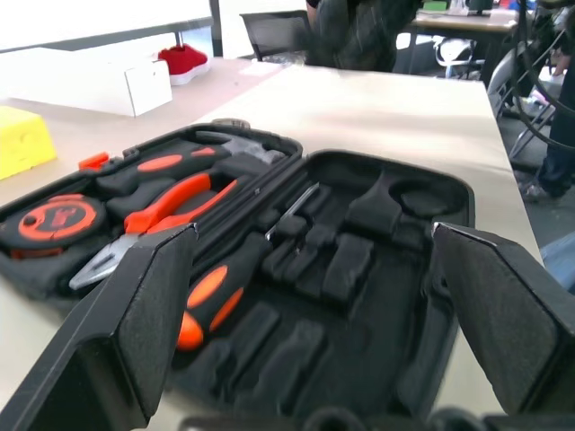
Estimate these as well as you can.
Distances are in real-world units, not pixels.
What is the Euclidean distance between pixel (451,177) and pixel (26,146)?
roughly 40.5 centimeters
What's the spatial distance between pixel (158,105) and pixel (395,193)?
roughly 40.1 centimeters
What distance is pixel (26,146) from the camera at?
roughly 35.6 centimeters
